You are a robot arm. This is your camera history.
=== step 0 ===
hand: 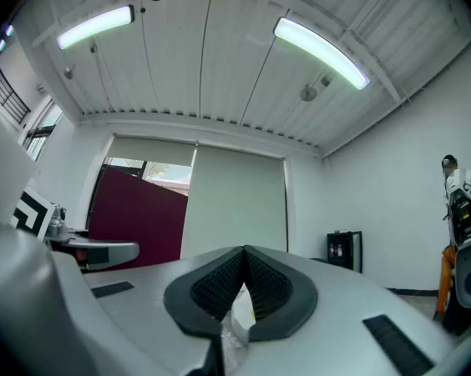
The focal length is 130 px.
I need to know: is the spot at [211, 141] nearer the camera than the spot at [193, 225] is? Nope
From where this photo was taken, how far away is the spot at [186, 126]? 2.00 m
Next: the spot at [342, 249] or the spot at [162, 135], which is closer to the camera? The spot at [342, 249]
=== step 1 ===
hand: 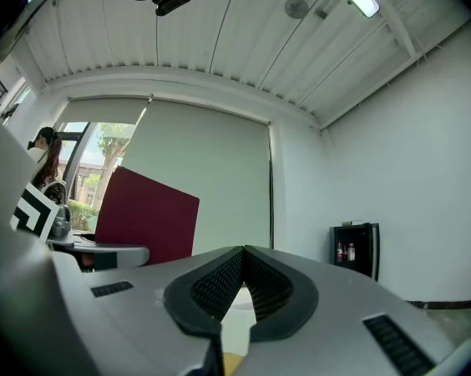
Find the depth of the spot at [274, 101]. 1.58 m
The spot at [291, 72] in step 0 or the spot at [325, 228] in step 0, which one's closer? The spot at [291, 72] in step 0
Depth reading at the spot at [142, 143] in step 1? 1.20 m
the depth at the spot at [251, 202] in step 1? 1.41 m
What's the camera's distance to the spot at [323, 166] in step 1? 1.67 m
